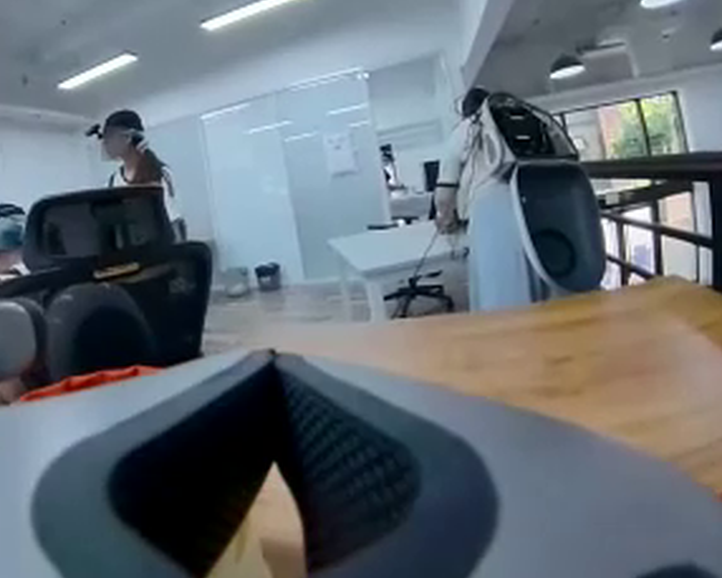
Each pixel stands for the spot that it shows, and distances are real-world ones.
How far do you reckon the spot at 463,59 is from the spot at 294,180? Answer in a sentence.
The distance is about 7.7ft.
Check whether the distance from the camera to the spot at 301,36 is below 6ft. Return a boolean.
false
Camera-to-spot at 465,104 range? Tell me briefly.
Looks like 4.7ft.
